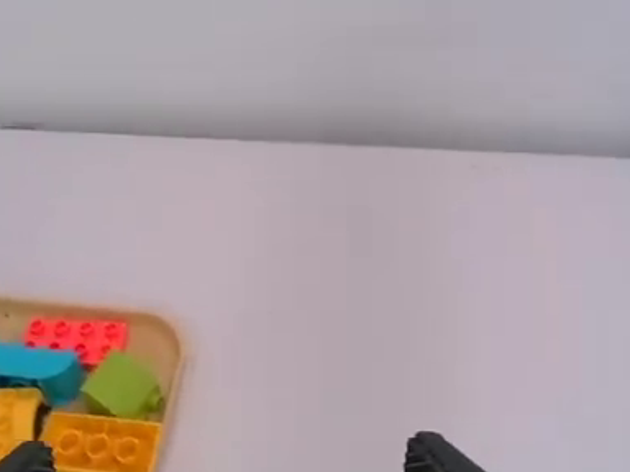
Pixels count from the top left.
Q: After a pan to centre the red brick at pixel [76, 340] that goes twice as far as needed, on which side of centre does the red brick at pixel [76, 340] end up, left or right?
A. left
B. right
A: B. right
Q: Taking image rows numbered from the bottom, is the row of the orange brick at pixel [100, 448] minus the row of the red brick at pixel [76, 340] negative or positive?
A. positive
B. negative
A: B. negative
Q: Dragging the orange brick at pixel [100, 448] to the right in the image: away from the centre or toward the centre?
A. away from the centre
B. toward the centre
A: B. toward the centre
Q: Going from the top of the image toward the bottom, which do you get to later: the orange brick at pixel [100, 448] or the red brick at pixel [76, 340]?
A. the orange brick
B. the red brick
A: A. the orange brick
